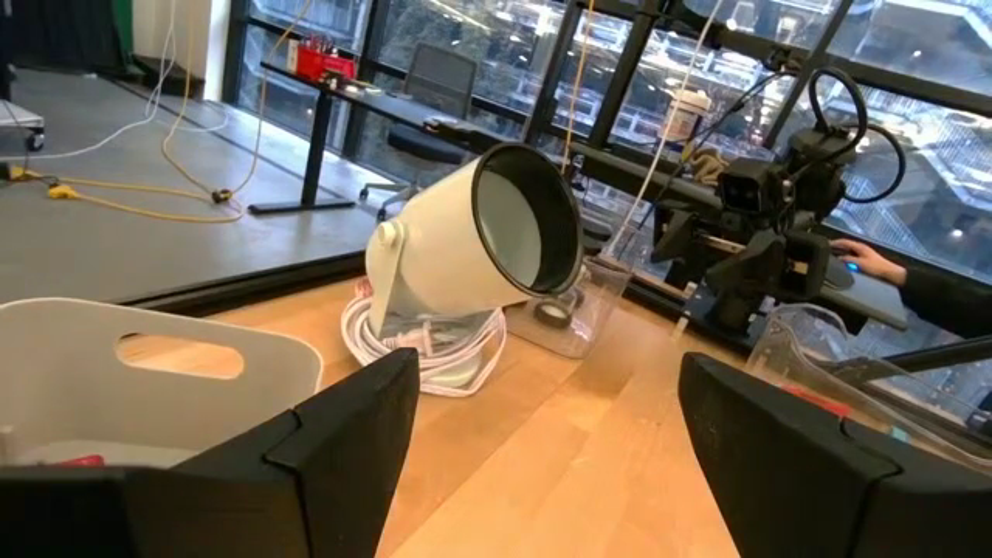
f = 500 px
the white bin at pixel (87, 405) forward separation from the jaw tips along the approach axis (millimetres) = 115
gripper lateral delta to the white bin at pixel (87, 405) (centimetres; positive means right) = -21.7
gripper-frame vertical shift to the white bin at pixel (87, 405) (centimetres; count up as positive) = -8.6
